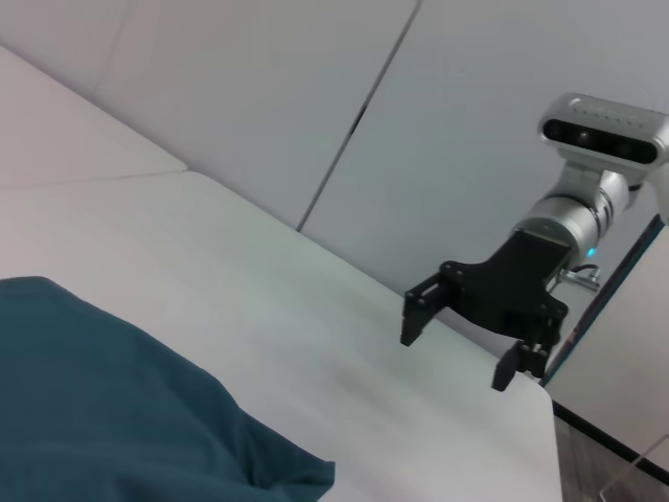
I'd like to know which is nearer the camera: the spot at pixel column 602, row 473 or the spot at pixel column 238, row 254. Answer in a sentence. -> Comparing how far the spot at pixel column 602, row 473 and the spot at pixel column 238, row 254 are from the camera, the nearer is the spot at pixel column 238, row 254.
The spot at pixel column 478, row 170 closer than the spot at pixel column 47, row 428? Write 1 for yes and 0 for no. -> 0
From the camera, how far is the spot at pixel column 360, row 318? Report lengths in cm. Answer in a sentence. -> The spot at pixel column 360, row 318 lies at roughly 73.9 centimeters from the camera.
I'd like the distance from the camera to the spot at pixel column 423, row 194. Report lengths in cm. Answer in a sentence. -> The camera is separated from the spot at pixel column 423, row 194 by 85.5 centimeters.
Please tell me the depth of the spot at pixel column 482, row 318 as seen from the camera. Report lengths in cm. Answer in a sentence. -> The distance between the lens and the spot at pixel column 482, row 318 is 45.0 centimeters.
